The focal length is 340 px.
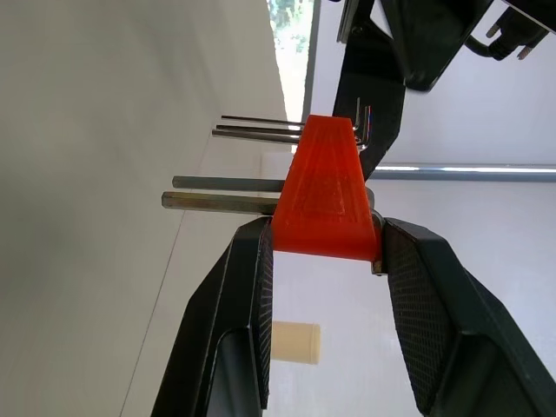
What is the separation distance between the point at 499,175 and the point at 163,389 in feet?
3.251

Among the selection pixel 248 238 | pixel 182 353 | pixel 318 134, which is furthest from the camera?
pixel 318 134

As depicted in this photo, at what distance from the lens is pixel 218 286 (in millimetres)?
70

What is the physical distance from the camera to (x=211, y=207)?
0.385 feet

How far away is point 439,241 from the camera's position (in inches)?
3.07

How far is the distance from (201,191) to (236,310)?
7.4 centimetres

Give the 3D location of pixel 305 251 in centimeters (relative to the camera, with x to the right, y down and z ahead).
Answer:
(0.9, 1.2, 9.6)

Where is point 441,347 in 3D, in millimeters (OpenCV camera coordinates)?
(31, 26, 62)

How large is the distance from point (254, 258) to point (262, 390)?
0.088 feet

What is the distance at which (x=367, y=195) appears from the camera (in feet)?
0.341

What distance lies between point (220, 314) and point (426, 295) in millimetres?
41

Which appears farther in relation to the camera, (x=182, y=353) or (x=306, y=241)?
(x=306, y=241)

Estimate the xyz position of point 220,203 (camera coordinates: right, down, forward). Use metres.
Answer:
(-0.018, -0.001, 0.115)

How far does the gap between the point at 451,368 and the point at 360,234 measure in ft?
0.132

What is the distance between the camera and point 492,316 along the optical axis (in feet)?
0.202

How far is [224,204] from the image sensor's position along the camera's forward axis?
0.375ft

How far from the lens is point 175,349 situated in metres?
0.061

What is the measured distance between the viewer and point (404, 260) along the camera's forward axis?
0.081m

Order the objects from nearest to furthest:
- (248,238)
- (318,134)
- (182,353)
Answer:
1. (182,353)
2. (248,238)
3. (318,134)

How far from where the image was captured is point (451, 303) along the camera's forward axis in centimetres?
6.2

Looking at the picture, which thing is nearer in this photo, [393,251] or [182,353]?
[182,353]

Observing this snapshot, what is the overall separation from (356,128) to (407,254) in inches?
2.75

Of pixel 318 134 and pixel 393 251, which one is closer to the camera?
pixel 393 251
